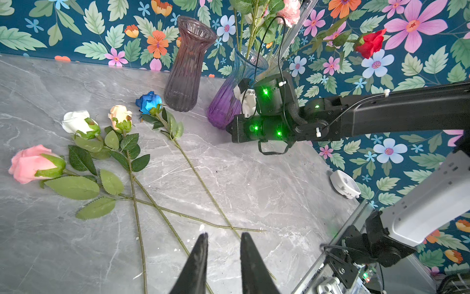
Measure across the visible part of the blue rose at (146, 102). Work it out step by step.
True span: about 5.5 cm
Edges: (139, 109), (156, 94)
Span in the image = sqrt((156 - 139)^2 + (109 - 94)^2) = 23 px
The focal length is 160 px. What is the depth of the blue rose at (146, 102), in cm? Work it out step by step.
Distance from the camera = focal length * true span / span in the image = 160 * 5.5 / 23 = 38.3 cm
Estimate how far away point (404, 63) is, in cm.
53.9
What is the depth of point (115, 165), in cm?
34.5
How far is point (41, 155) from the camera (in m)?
0.264
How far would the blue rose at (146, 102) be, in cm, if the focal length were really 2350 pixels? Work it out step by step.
Distance from the camera = focal length * true span / span in the image = 2350 * 5.5 / 23 = 562.0 cm
